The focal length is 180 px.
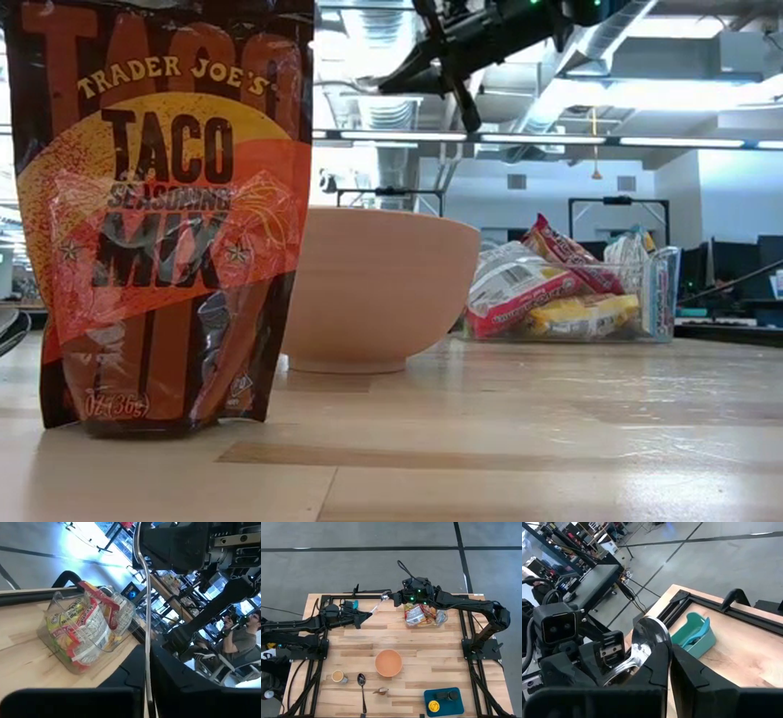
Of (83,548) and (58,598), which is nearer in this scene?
(58,598)

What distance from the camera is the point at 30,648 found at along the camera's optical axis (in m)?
0.360

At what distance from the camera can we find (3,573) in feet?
5.662

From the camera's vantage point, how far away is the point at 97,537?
4.869 m

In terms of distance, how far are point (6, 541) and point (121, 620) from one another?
233.9 centimetres

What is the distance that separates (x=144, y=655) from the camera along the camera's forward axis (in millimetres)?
90

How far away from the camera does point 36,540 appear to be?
8.678 feet

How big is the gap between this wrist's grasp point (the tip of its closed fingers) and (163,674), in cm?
3.8

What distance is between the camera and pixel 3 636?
0.338 metres

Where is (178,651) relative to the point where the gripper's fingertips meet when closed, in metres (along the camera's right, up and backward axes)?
(0.169, -0.097, -0.549)

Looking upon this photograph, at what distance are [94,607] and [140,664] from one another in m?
0.342

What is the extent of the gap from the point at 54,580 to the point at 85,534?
2.859m

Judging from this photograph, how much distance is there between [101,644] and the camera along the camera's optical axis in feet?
1.315

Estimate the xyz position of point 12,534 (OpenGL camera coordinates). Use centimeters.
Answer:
(-153.9, 111.3, -230.8)

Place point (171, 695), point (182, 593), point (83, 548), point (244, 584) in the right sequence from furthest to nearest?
point (83, 548)
point (182, 593)
point (244, 584)
point (171, 695)

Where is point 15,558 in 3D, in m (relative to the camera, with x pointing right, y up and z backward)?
(-1.303, 0.693, -1.999)

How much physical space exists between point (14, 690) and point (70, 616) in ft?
0.590

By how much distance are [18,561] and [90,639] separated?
2143mm

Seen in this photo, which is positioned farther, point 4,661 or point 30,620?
point 30,620

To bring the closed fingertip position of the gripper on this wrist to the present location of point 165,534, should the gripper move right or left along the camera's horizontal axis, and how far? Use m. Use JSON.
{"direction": "right", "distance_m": 0.025}

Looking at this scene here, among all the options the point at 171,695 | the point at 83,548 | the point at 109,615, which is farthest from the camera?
the point at 83,548

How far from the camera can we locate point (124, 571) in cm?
470.0

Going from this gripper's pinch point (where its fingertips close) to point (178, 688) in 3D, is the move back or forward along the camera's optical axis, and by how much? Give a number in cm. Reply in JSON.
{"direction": "back", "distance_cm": 5.2}

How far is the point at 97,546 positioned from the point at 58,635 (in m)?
4.734

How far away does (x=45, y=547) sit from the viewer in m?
2.672

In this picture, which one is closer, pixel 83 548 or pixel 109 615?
pixel 109 615

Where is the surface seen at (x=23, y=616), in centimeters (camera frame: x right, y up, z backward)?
(-24.5, 0.8, -40.1)
